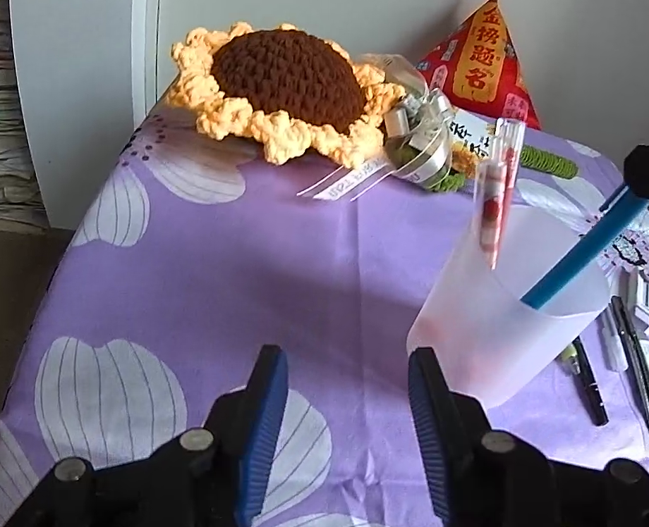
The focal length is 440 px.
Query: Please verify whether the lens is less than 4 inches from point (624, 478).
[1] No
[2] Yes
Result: 2
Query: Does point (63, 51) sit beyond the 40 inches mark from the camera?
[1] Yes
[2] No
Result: 2
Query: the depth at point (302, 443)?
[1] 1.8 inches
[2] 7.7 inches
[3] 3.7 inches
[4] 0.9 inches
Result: 2
